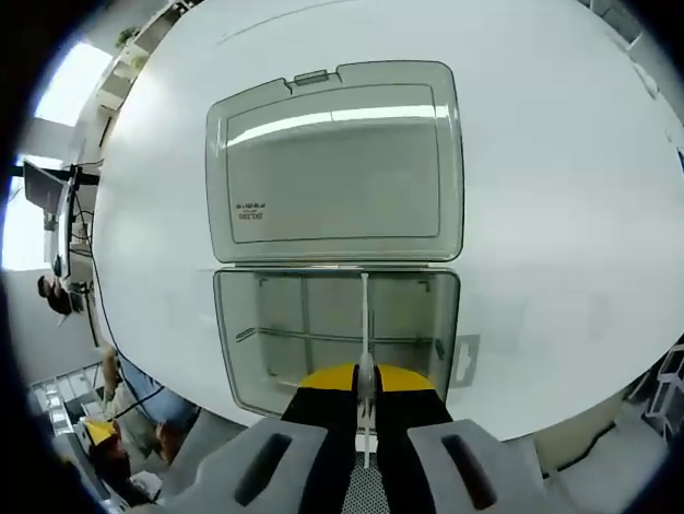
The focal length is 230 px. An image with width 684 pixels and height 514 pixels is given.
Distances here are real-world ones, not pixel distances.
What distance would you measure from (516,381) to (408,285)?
144mm

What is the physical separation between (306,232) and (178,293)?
0.659ft

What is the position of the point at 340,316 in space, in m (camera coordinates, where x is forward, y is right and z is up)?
(0.177, -0.002, -0.047)

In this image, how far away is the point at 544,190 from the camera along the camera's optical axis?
0.445 feet

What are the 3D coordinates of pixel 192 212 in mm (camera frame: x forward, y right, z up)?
(215, -168, 50)

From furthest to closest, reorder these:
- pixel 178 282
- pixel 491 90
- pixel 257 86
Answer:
1. pixel 178 282
2. pixel 491 90
3. pixel 257 86

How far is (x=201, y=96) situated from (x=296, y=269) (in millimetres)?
304

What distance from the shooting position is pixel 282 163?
0.445 ft

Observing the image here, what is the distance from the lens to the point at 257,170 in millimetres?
140

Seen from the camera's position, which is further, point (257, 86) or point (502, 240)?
point (502, 240)

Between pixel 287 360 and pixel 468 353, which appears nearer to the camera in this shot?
pixel 468 353

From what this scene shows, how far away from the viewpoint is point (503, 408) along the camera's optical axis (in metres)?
0.144

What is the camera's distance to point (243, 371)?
16.6 centimetres

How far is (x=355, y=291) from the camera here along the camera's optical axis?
174 millimetres

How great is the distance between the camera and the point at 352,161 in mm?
126

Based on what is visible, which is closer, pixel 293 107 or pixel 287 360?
pixel 293 107

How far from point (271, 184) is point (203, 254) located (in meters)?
0.129

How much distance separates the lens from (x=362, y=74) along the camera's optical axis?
0.334ft

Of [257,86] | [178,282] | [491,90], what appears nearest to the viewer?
[257,86]

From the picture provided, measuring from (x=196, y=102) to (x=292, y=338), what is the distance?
34.0 centimetres

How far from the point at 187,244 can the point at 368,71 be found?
0.789 feet

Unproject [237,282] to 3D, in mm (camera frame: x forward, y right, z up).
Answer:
(170, -84, -20)

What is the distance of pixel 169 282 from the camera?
228 millimetres
